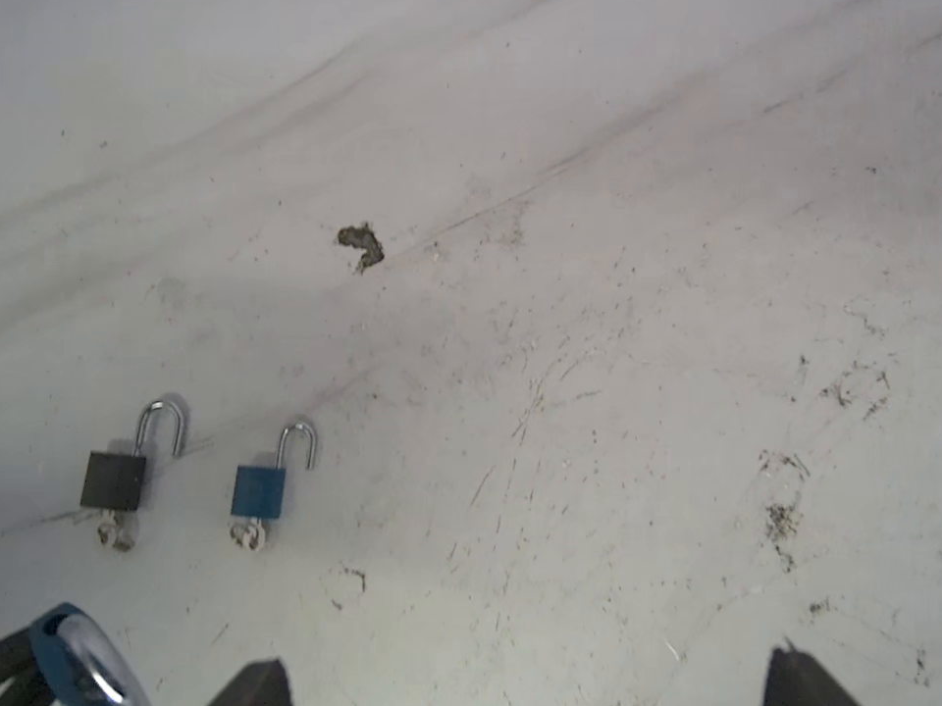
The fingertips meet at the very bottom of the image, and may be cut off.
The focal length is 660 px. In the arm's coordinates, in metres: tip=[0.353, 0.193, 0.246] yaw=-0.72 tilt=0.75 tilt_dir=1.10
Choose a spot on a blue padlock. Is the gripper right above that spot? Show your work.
Blue padlock: pixel (259, 480)
Where the gripper would land: (625, 555)
Offset right in the image ≈ -0.186 m
Offset up in the image ≈ 0.033 m
Image right, in the arm's axes = (cos(yaw), sin(yaw)) = (cos(-0.72), sin(-0.72)) = (0.752, -0.659)
Image up, in the arm's axes = (-sin(yaw), cos(yaw)) = (0.659, 0.752)
Move = offset right × image right + offset up × image up = -0.186 × (0.752, -0.659) + 0.033 × (0.659, 0.752) = (-0.118, 0.147) m
Target = tip + move = (0.353, 0.193) + (-0.118, 0.147) = (0.235, 0.340) m
Distance to move = √((-0.118)² + 0.147²) = 0.189 m
Lined up (within 0.02 m)? 0.189 ≥ 0.02, so no
